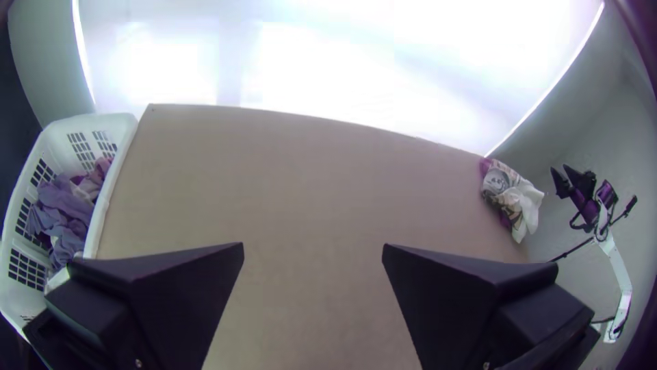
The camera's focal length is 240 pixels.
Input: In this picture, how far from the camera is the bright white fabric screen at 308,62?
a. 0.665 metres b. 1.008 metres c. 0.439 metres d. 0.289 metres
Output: a.
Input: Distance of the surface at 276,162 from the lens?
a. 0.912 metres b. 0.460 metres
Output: b.
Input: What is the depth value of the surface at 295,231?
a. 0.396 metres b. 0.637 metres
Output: a.
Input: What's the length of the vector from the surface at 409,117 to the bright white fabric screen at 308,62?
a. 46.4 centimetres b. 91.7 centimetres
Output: a.
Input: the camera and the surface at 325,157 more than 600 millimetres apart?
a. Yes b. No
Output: b.
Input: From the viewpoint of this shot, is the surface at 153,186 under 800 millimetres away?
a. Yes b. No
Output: a.
